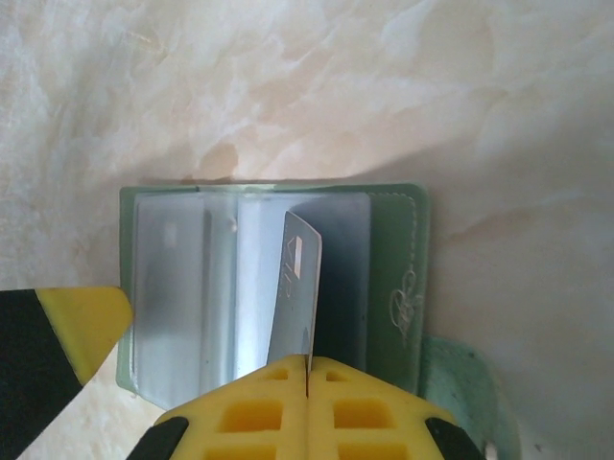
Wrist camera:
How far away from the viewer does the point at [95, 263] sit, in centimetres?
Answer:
It's 23.3cm away.
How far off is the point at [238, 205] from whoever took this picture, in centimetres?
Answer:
Approximately 14.6cm.
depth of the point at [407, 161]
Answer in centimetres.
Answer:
Roughly 10.8cm from the viewpoint.
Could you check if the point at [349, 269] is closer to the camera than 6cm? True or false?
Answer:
false
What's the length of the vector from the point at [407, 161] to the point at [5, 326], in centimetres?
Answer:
Best guess: 12.9cm.
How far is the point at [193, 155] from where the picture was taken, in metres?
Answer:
Roughly 0.171m from the viewpoint.
